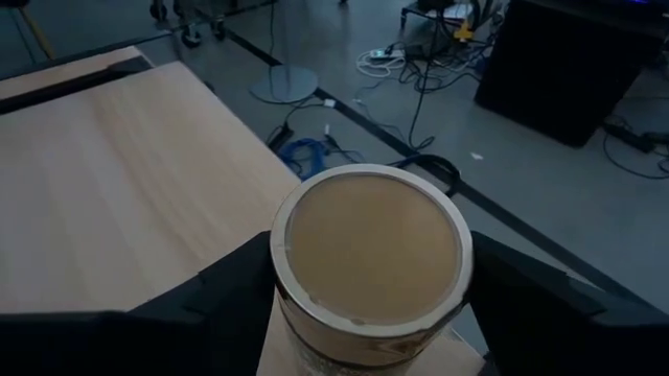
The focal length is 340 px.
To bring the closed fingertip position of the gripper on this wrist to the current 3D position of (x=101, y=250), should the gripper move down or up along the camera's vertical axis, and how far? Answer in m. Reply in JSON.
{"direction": "down", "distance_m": 0.021}

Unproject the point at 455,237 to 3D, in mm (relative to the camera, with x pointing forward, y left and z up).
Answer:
(96, -33, -14)

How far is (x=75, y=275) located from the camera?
20.7cm

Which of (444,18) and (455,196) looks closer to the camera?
(455,196)

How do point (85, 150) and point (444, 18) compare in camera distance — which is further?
point (444, 18)

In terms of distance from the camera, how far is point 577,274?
121.9 centimetres

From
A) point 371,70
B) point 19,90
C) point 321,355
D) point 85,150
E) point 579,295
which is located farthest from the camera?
point 371,70

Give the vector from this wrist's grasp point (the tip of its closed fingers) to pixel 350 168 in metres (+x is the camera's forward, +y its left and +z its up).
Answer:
(0.001, 0.006, 0.025)

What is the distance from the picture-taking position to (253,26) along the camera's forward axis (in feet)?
8.23

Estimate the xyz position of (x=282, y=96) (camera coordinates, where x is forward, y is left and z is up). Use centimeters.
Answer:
(188.7, 30.7, 51.7)

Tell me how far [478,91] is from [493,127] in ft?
0.76

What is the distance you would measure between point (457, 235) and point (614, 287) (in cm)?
147.8

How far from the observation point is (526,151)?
164.8 cm

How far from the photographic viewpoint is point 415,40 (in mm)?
2332

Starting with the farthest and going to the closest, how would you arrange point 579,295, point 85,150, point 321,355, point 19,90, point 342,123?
point 342,123, point 19,90, point 85,150, point 321,355, point 579,295

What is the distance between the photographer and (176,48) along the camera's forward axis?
2241 millimetres

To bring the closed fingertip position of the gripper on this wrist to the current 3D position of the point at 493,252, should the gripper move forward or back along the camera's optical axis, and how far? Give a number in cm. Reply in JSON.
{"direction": "back", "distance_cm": 2.0}

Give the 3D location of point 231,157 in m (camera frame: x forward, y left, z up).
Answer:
(0.278, 0.087, 0.027)

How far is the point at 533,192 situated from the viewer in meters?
1.48

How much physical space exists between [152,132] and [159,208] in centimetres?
8.9

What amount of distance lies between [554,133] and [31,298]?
1983 millimetres

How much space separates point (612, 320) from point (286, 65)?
88.41 inches

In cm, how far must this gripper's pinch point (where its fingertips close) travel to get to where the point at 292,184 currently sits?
16.0

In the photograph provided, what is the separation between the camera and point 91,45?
2243 millimetres

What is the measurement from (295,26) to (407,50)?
870mm

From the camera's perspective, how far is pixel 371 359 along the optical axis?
90mm

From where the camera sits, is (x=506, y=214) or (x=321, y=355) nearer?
(x=321, y=355)
